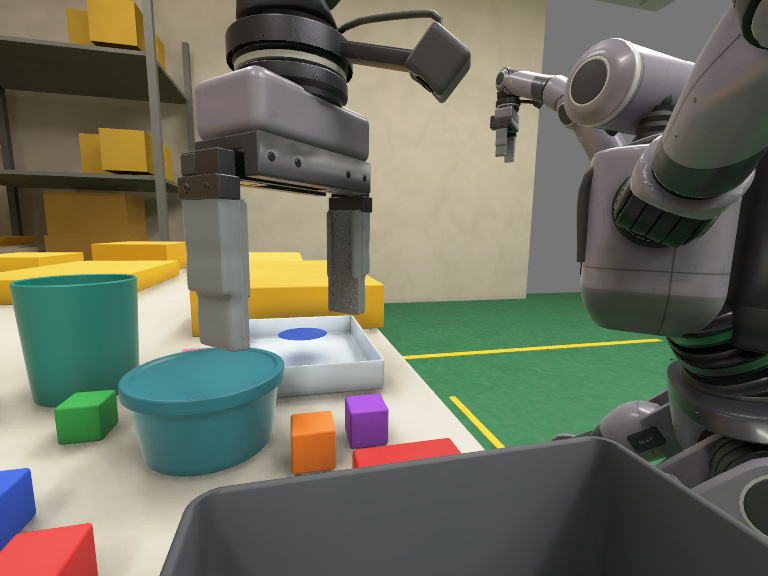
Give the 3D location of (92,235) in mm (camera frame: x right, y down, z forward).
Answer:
(-2556, -460, 3295)

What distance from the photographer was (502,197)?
523.5 cm

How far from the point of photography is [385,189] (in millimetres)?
4828

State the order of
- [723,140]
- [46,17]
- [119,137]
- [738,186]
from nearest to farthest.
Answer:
[723,140] < [738,186] < [119,137] < [46,17]

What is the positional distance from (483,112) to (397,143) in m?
1.27

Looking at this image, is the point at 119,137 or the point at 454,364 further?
the point at 119,137

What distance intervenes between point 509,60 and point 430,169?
1793mm

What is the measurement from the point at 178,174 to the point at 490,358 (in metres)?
3.88

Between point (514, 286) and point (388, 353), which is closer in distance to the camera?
point (388, 353)

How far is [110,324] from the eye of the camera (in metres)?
0.33

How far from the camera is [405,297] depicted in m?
5.11

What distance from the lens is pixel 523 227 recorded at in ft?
17.66

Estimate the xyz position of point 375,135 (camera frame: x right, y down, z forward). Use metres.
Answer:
(-0.106, -1.907, 4.699)

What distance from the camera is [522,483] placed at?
0.425ft

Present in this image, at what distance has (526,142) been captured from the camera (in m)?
5.20

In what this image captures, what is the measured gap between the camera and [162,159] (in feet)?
10.13

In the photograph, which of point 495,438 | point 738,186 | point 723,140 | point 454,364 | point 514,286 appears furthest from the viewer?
point 514,286

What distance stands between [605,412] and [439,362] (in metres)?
1.09

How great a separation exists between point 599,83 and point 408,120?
14.850ft

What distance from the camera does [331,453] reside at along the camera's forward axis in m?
0.24

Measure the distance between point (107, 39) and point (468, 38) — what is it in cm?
394.2

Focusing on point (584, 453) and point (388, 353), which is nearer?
point (584, 453)

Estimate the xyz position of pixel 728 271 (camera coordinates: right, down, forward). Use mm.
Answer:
(470, -23, 512)
